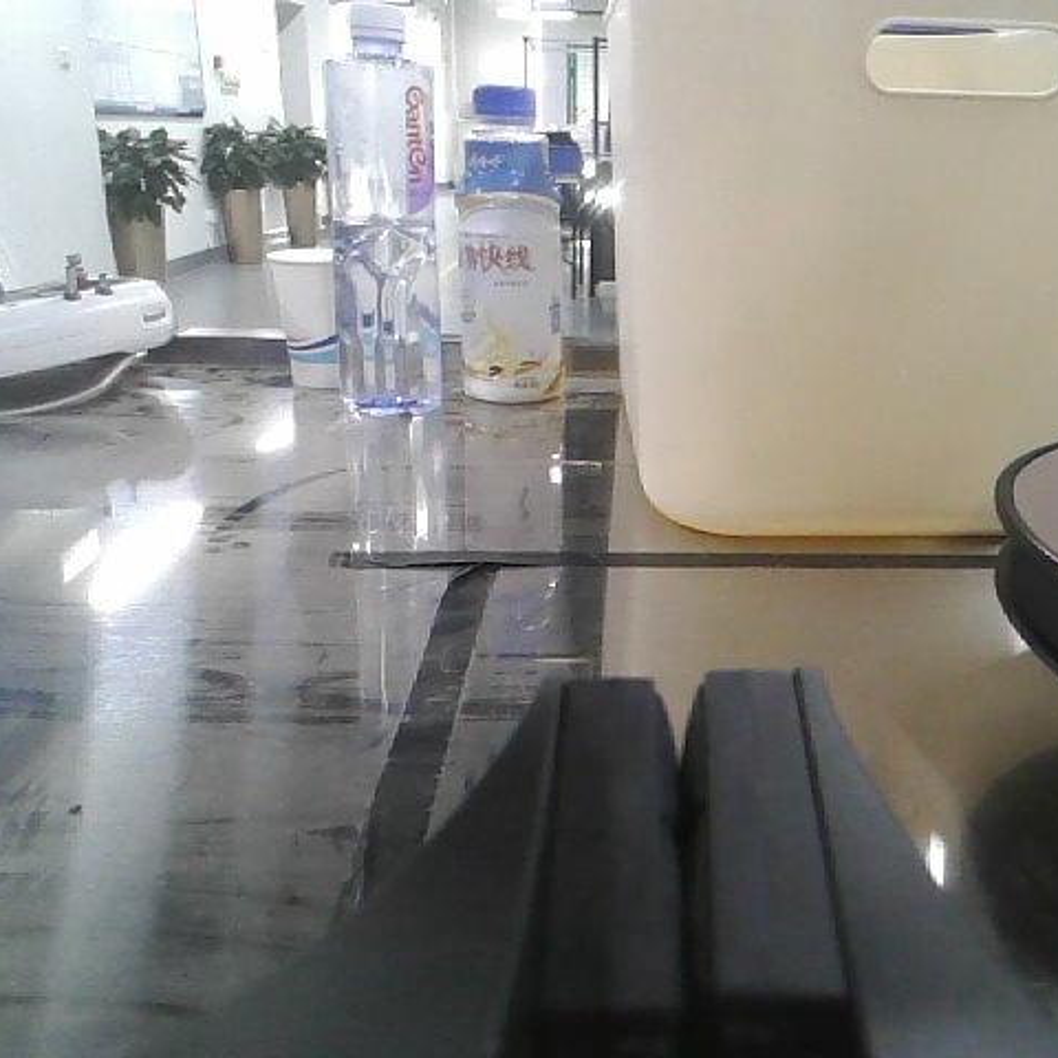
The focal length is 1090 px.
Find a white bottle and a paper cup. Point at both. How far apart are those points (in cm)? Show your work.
White bottle: pixel (510, 214), depth: about 64.0 cm
Paper cup: pixel (298, 274), depth: about 67.4 cm
Offset in the image plane: about 13.9 cm
Depth offset = 67.4 - 64.0 = 3.4 cm
Total distance = sqrt(offset in the image plane^2 + depth offset^2) = sqrt(13.9^2 + 3.4^2) = 14.3 cm
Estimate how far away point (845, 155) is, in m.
0.41
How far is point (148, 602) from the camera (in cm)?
38.7
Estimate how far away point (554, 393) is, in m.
0.69
